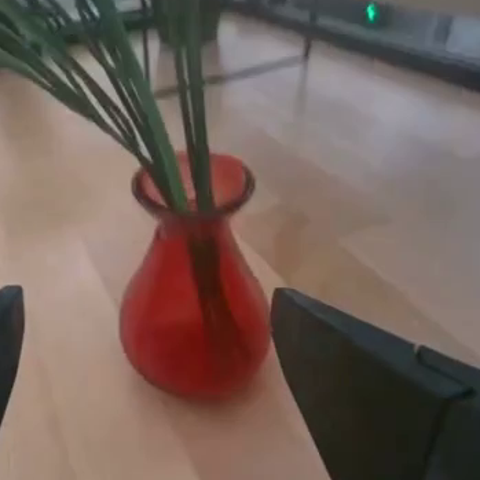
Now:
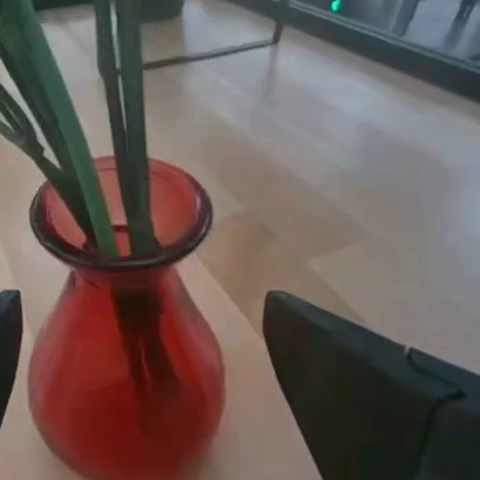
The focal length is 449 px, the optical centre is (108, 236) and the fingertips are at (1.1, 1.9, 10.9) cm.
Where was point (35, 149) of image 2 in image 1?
[133, 146]
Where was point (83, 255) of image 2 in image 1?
[166, 210]
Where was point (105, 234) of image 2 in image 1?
[181, 198]
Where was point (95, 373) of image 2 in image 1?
[174, 307]
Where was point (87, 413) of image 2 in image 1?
[166, 341]
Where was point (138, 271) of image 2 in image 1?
[204, 223]
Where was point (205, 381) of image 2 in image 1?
[254, 321]
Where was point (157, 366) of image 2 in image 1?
[222, 301]
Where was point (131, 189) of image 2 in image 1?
[198, 166]
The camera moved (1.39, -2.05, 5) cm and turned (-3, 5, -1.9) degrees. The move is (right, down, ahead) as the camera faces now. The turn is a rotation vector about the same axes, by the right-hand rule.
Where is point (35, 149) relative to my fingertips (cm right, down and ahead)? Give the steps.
Match in image 1: (133, 146)
Lens distortion: small
With the camera's turn undone = (133, 146) rotated by (3, -5, 1.9) degrees = (97, 122)
Disparity in x = 97 − 35 = 62 px
Pixels from centre = 97 − 108 = -11 px
Depth = (focal length × move right − pixels from centre × move ahead) / disparity = (449 × 1.39 − (-11) × 5) / 62 = (624.11 − (-55)) / 62 = 679.11 / 62 = 11.0 cm
Right of the camera = (x − centre x) × depth / focal length = (35 − 108) × 11.0 / 449 = -1.8 cm
Down from the camera = (y − centre y) × depth / focal length = (149 − 236) × 11.0 / 449 = -2.1 cm
Offset = (right, down, depth) − fingertips = (-1.8, -2.1, 11.0) − (1.1, 1.9, 10.9) = (-2.9, -4.0, 0.1) cm
Would closing now pinch that exact spot? no
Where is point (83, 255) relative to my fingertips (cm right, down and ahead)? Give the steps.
Match in image 1: (166, 210)
Lens distortion: small
With the camera's turn undone = (166, 210) rotated by (3, -5, 1.9) degrees = (128, 188)
Disparity in y = 188 − 255 = -67 px
Pixels from centre = 188 − 236 = -48 px
Depth = (focal length × move down − pixels from centre × move ahead) / disparity = (449 × (-2.05) − (-48) × 5) / (-67) = (-920.45 − (-240)) / (-67) = -680.45 / (-67) = 10.2 cm
Right of the camera = (x − centre x) × depth / focal length = (83 − 108) × 10.2 / 449 = -0.6 cm
Down from the camera = (y − centre y) × depth / focal length = (255 − 236) × 10.2 / 449 = 0.4 cm
Offset = (right, down, depth) − fingertips = (-0.6, 0.4, 10.2) − (1.1, 1.9, 10.9) = (-1.7, -1.5, -0.7) cm
Would closing now pinch that exact spot? maybe
